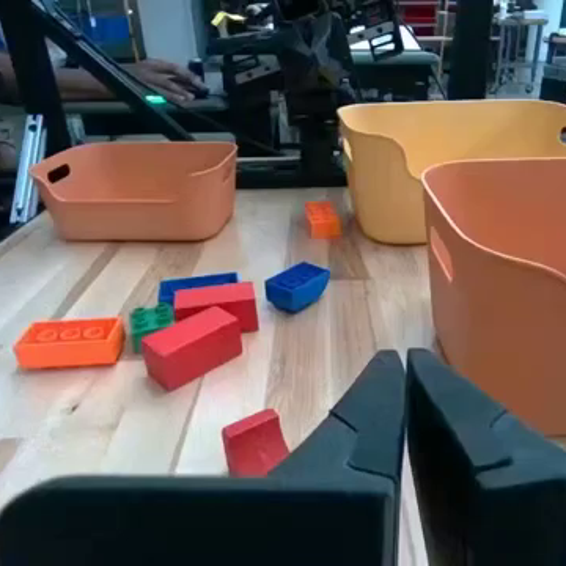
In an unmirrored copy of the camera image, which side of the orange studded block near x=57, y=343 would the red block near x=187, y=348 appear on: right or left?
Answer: right
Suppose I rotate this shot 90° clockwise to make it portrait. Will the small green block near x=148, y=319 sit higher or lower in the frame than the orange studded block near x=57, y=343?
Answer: lower
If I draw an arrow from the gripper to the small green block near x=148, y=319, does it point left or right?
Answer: left
